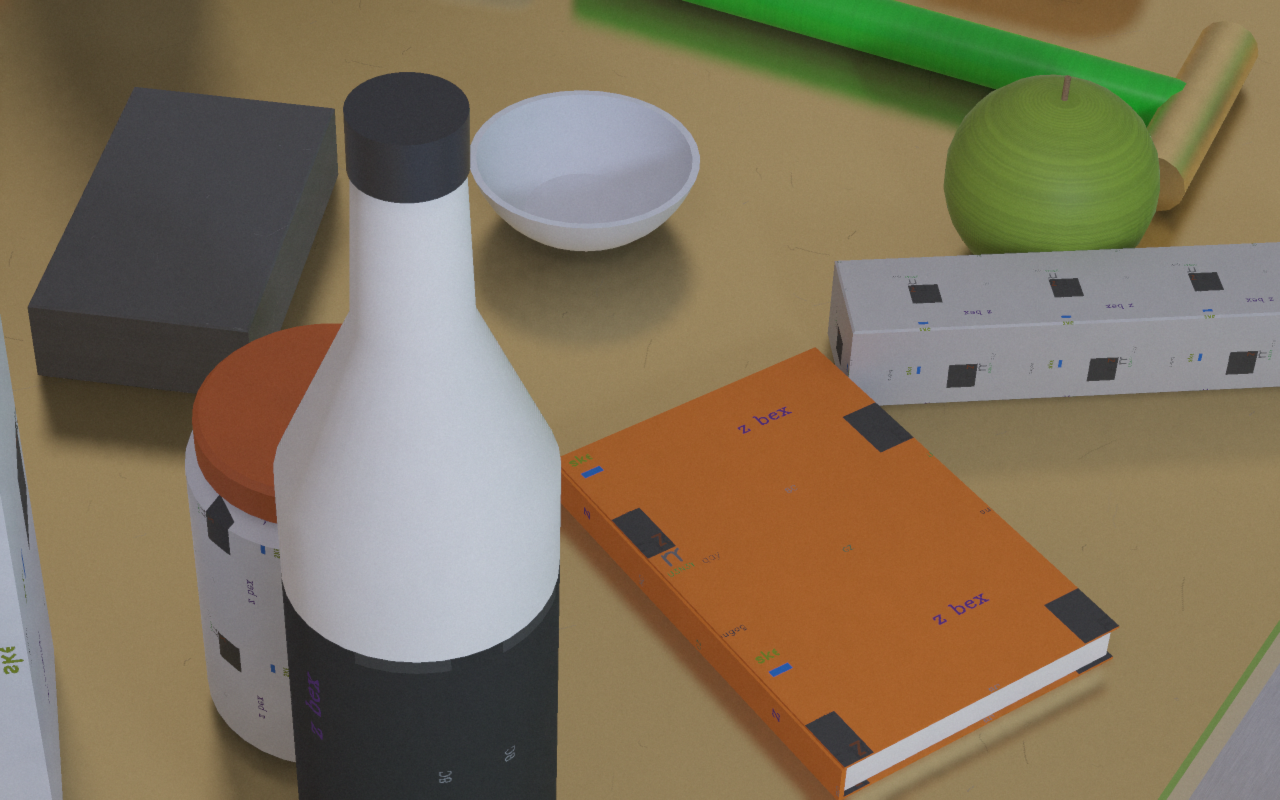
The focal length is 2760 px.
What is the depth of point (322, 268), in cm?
108.7
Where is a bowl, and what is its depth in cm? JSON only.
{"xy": [584, 168], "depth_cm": 113.2}
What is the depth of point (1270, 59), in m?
1.217
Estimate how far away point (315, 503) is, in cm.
70.7
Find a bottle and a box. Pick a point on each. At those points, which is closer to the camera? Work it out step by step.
Bottle: pixel (418, 498), depth: about 69.7 cm
Box: pixel (184, 239), depth: about 104.2 cm
Depths: 69.7 < 104.2
Closer: bottle
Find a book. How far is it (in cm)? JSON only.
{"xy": [832, 569], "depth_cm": 94.7}
